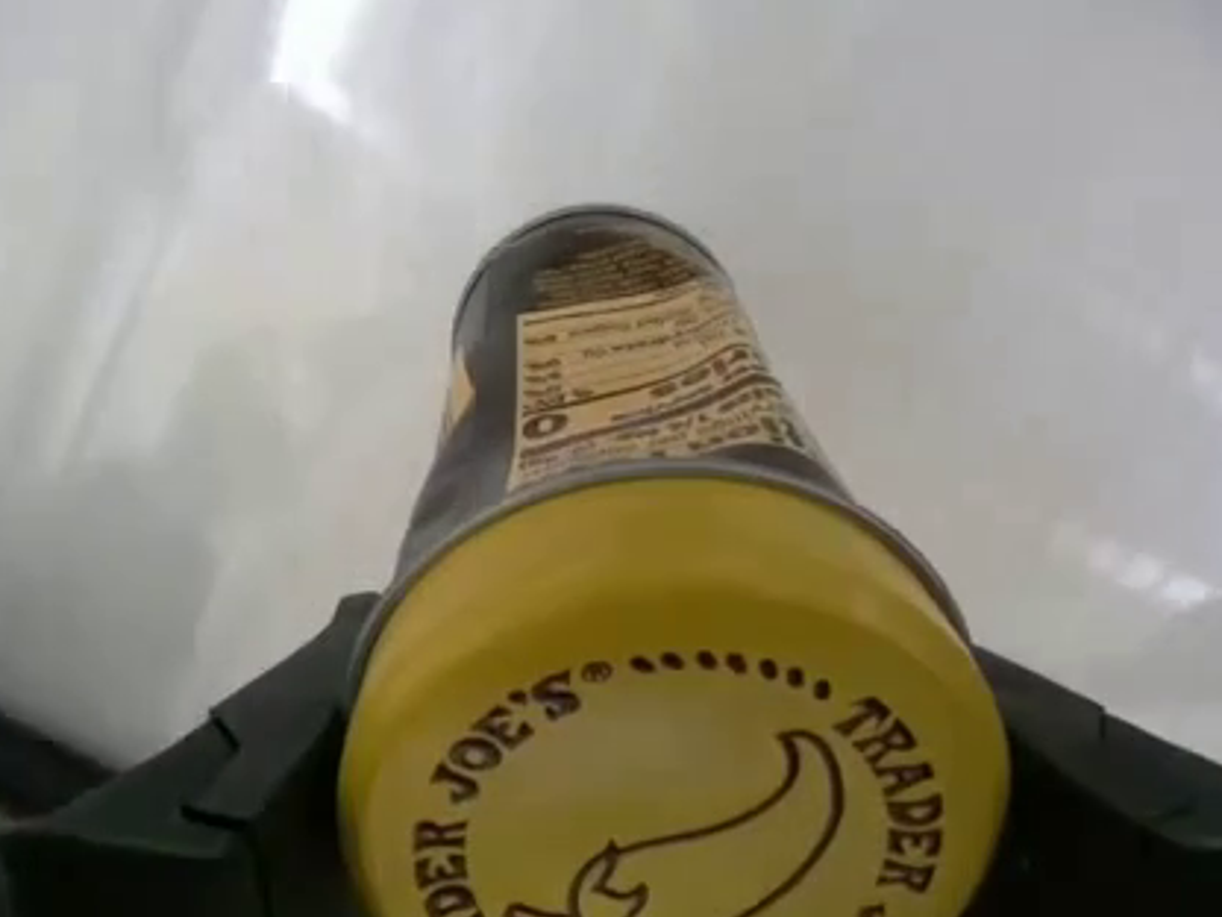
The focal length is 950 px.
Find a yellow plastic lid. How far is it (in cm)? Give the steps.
Location: (677, 762)
Edge pixels: (348, 739), (1003, 739)
Size in the image = 1003 - 348 = 655 px
True size ≈ 4.5 cm
Distance from the camera = focal length × true size / size in the image = 950 × 4.5 / 655 = 6.5 cm
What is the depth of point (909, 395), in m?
0.230
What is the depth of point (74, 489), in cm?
24.6
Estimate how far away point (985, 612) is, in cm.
25.1
